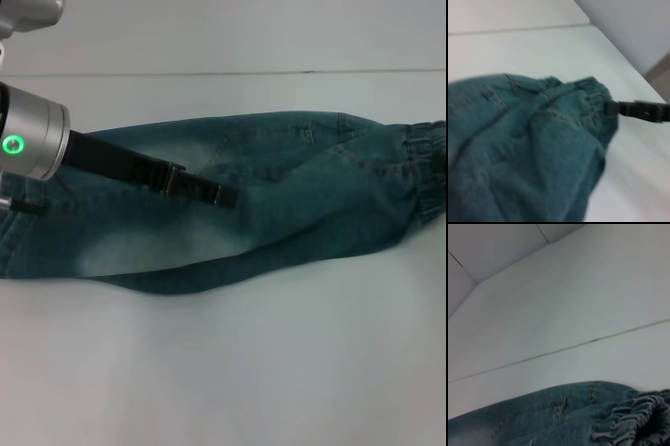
<question>Check whether the waist seen at (x=593, y=99) lies at a greater depth than the spot at pixel (x=548, y=65).</question>
<answer>No</answer>
<question>Checking: how far is the spot at pixel (x=548, y=65) from the waist seen at (x=593, y=99) (centimetres)? Digits only.</question>
<answer>13.9</answer>
<question>Camera distance of the spot at pixel (x=546, y=141) (centimetres)? Digits only.</question>
<answer>31.4</answer>
<question>The spot at pixel (x=498, y=136) is how far from the camera (centimetres)? Digits only.</question>
<answer>31.8</answer>
<question>which one closer to camera, the spot at pixel (x=582, y=76) or the spot at pixel (x=658, y=16)?</question>
<answer>spot at pixel (x=582, y=76)</answer>
<question>distance the spot at pixel (x=546, y=141) and the spot at pixel (x=498, y=136)
Report lengths in centimetres. Digits only.</question>
<answer>5.6</answer>
